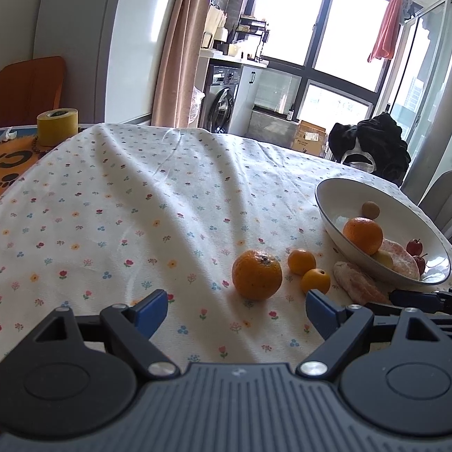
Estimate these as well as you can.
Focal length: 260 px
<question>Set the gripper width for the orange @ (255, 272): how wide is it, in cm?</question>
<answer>3.9</answer>
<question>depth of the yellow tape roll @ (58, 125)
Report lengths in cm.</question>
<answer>33.4</answer>
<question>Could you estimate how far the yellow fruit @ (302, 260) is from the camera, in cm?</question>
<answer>22.7</answer>
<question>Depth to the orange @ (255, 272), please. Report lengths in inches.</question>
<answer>7.3</answer>
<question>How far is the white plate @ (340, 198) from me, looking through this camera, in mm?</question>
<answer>340</answer>
